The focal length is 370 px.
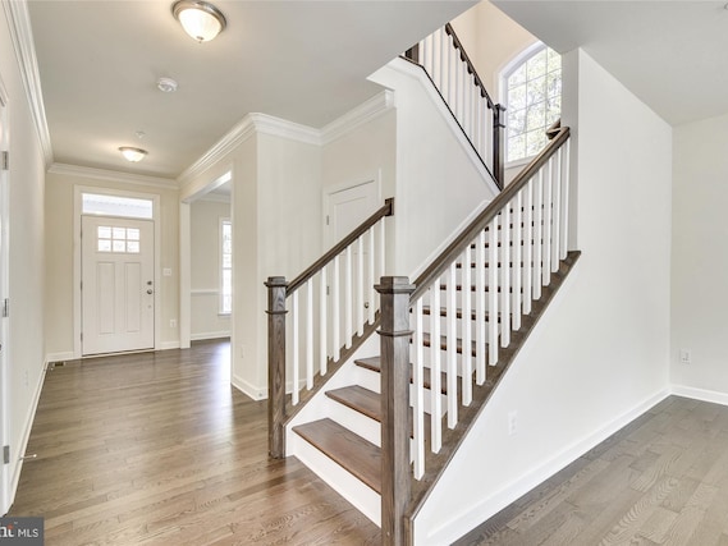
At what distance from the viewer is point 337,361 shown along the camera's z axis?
2.61m

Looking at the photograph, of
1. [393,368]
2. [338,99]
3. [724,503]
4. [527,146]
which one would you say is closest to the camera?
[393,368]

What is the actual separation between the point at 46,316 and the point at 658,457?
642cm

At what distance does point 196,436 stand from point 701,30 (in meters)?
4.10

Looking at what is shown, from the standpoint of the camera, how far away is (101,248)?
17.1 feet

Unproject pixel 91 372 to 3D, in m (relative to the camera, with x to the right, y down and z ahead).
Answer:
(-3.17, 1.16, 4.36)

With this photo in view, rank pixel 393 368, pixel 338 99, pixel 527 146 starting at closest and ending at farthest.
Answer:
1. pixel 393 368
2. pixel 338 99
3. pixel 527 146

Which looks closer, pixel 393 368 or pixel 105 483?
pixel 393 368

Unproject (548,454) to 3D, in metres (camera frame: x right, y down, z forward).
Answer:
(1.07, 1.06, 2.17)

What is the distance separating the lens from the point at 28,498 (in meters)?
1.96

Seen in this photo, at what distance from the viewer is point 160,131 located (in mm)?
3753

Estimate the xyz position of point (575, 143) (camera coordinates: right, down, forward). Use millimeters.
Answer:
(1370, -840, 2423)

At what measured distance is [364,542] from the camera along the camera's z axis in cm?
164

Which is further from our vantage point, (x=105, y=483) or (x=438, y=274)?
(x=105, y=483)

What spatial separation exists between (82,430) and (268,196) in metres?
2.36

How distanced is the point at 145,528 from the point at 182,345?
4402mm

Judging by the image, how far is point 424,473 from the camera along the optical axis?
162cm

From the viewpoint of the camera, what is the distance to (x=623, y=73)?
266 centimetres

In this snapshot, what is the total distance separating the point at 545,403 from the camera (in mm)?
2141

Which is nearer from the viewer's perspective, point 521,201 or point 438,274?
point 438,274

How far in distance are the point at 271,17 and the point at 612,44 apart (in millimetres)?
2079

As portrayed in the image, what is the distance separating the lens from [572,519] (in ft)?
5.84

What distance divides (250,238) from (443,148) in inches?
78.4
